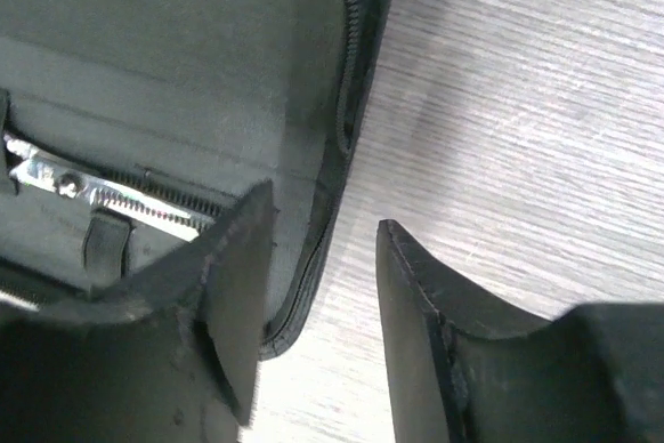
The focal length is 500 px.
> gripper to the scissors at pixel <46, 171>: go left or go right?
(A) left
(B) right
(A) left
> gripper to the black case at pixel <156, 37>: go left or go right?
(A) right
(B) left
(B) left
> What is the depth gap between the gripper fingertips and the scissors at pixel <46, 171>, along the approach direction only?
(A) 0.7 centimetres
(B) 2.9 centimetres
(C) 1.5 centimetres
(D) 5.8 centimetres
(B) 2.9 centimetres
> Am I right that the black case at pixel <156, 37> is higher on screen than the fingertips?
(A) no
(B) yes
(B) yes
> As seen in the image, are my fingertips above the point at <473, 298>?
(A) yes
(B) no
(A) yes
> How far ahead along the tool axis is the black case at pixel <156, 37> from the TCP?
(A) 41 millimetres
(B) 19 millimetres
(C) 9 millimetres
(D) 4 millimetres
(A) 41 millimetres
